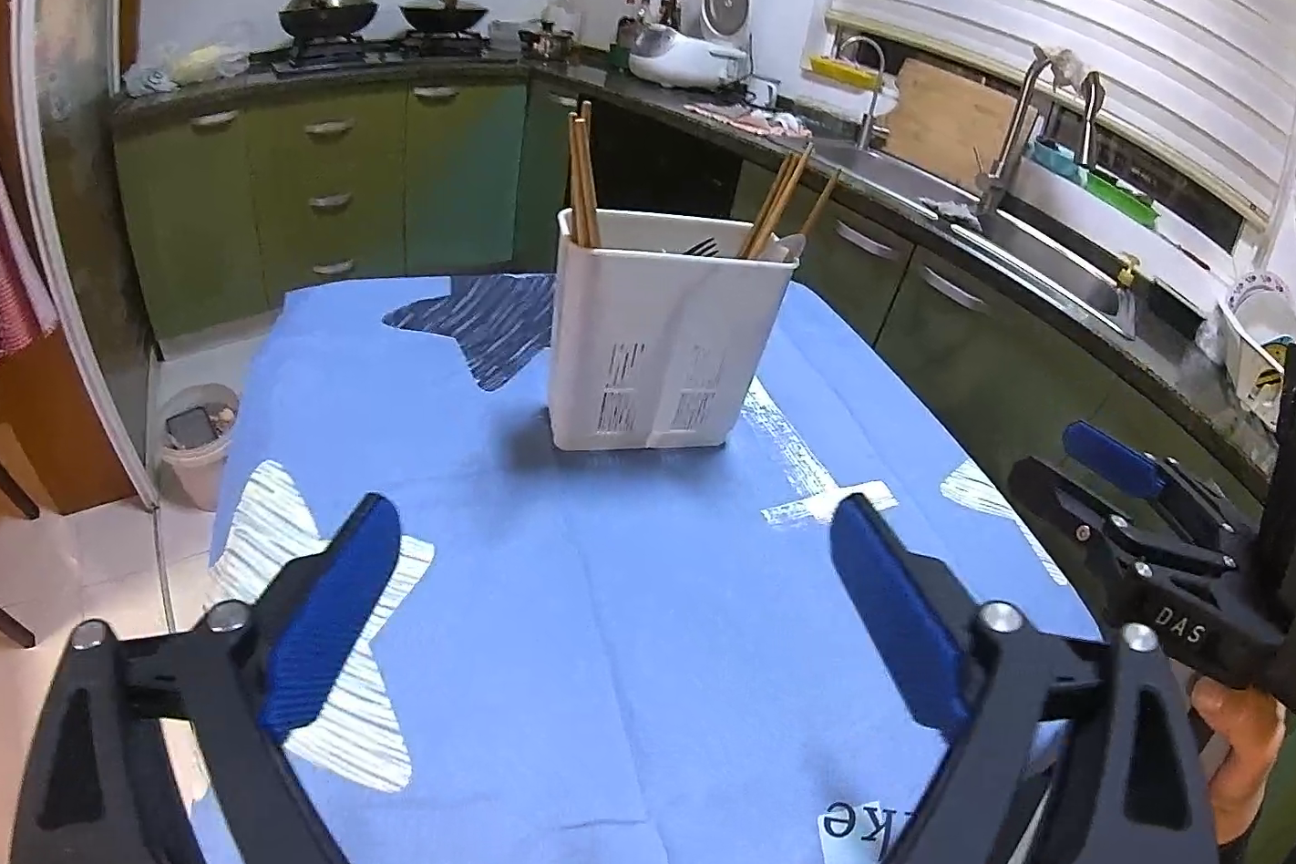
Q: Tell me the width of the white plastic utensil holder at column 665, row 346 in the real world.
A) 0.069 metres
B) 0.266 metres
C) 0.136 metres
A: C)
Q: Depth check: which is nearer the camera, the white plastic utensil holder at column 665, row 346 or the small bin at column 194, row 437?
A) the white plastic utensil holder
B) the small bin
A: A)
Q: In terms of depth, which comes first from the camera: the pale spoon at column 788, row 248 or the blue tablecloth at column 619, row 618?
A) the blue tablecloth
B) the pale spoon
A: A)
